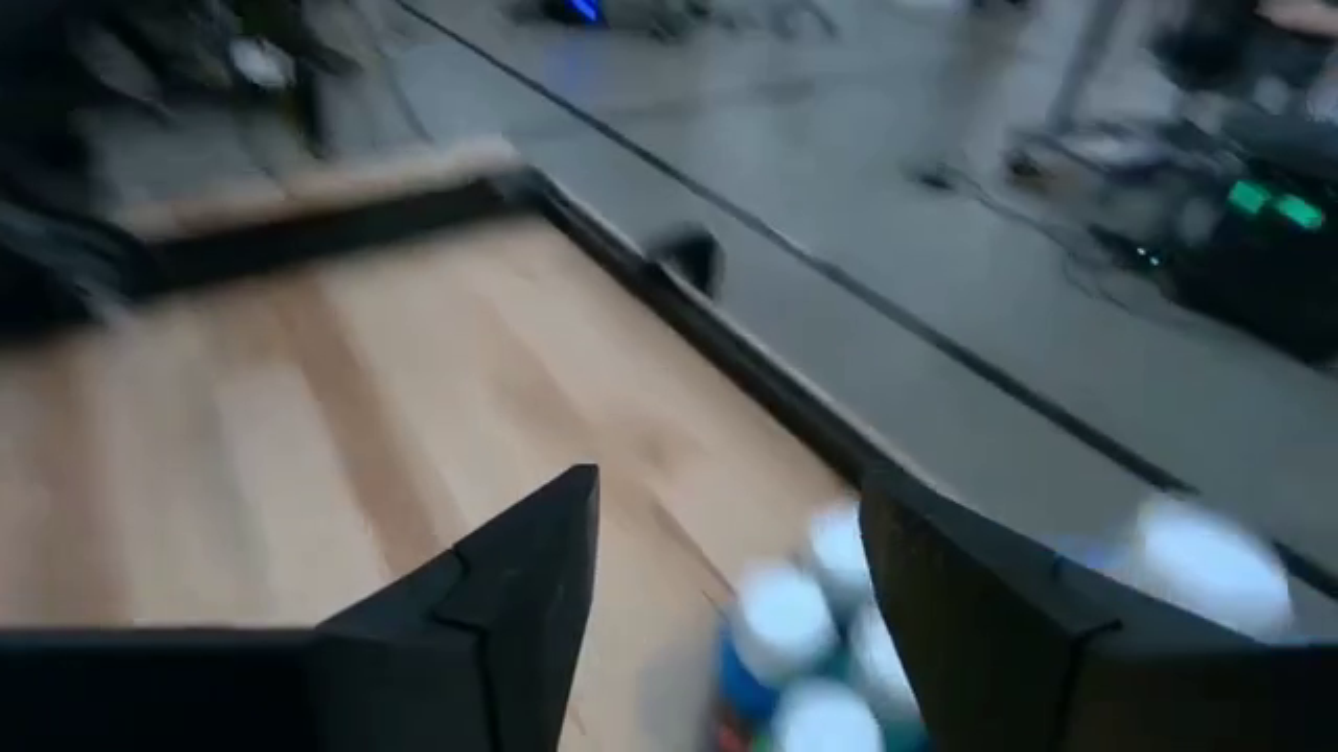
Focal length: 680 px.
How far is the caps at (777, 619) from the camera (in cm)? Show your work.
Actual span ≈ 3.0 cm
Endpoints: (734, 643), (824, 595)
Span in pixels = √((824 − 734)² + (643 − 595)²) = 102 px
Distance from the camera = focal length × actual span ÷ span in pixels = 680 × 3.0 ÷ 102 = 20.0 cm
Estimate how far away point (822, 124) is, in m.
3.508
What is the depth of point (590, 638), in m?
0.293
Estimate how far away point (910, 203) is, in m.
2.841
